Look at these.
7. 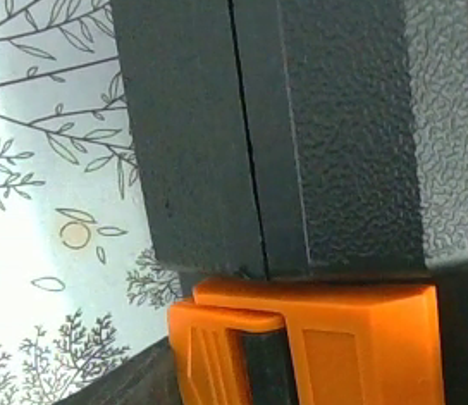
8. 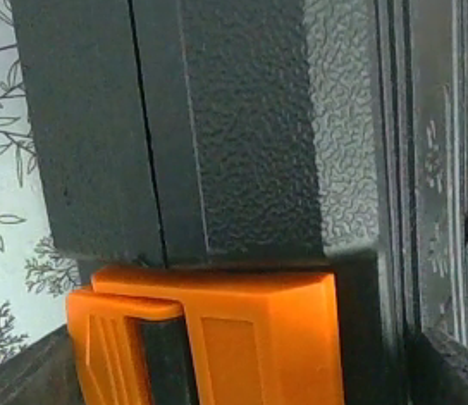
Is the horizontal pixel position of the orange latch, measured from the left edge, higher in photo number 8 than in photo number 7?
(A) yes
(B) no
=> (B) no
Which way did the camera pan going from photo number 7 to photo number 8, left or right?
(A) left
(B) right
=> (B) right
